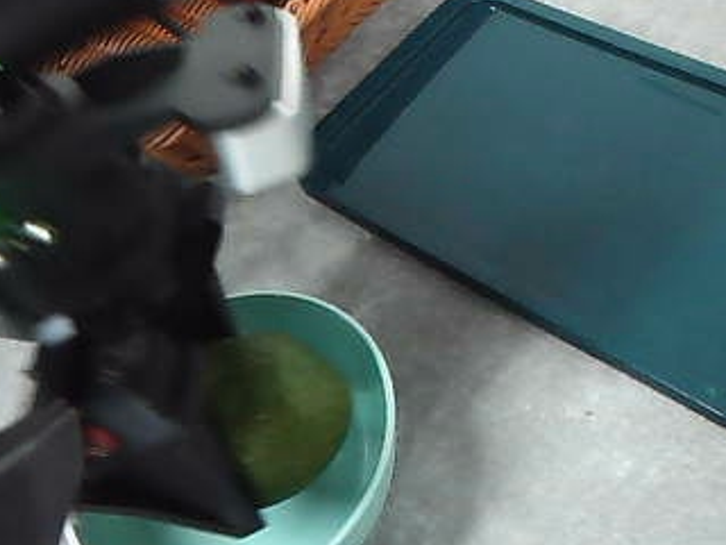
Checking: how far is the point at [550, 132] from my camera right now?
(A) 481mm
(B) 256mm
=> (A)
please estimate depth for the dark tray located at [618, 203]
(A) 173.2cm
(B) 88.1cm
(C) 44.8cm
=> (C)
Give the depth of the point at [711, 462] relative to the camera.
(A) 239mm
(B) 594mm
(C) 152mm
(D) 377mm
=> (D)
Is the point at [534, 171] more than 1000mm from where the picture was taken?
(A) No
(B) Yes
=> (A)
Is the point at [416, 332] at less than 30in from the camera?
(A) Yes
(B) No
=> (A)
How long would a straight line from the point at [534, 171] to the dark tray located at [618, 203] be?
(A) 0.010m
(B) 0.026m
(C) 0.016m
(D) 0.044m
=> (D)
